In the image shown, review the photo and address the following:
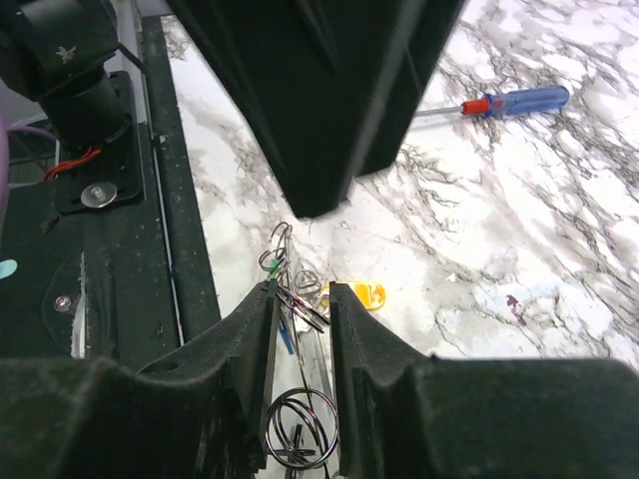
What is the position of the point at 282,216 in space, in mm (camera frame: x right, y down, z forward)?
(-35, -23, 336)

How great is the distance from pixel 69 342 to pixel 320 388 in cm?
17.7

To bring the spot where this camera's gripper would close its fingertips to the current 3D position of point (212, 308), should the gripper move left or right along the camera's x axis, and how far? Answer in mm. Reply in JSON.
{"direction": "left", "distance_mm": 76}

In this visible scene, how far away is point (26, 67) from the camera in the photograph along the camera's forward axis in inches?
10.90

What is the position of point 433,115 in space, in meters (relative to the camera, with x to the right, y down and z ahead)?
(0.117, -0.134, 0.411)

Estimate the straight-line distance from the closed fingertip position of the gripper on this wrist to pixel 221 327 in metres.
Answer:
0.055

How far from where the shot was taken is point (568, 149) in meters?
0.386

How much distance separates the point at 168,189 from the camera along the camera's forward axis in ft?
1.177

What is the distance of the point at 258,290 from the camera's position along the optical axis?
13.4 centimetres

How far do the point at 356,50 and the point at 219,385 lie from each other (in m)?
0.065

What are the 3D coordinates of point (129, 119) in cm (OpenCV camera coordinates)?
(-19.1, -12.2, 38.4)

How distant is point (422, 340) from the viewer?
275 millimetres

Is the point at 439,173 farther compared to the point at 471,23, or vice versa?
the point at 471,23

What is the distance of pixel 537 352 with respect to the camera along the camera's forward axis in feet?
0.886

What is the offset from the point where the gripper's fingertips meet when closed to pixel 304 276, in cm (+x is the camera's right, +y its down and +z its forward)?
(-0.8, 0.7, 15.4)

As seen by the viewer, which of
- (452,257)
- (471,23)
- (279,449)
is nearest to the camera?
(279,449)

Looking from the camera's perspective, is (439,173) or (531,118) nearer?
(439,173)

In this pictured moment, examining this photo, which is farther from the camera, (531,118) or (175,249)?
(531,118)

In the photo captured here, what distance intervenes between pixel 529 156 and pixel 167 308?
0.356m

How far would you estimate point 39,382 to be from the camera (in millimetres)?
32

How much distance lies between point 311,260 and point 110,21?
24.3cm

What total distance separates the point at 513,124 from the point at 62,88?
420 mm

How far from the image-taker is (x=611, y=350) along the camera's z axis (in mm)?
271

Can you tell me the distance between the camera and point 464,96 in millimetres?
433

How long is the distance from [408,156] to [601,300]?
20.0 cm

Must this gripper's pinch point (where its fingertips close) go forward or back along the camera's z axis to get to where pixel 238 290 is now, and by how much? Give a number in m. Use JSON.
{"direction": "forward", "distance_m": 0.147}

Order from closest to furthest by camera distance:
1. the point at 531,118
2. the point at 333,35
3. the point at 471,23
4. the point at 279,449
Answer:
the point at 333,35 < the point at 279,449 < the point at 531,118 < the point at 471,23
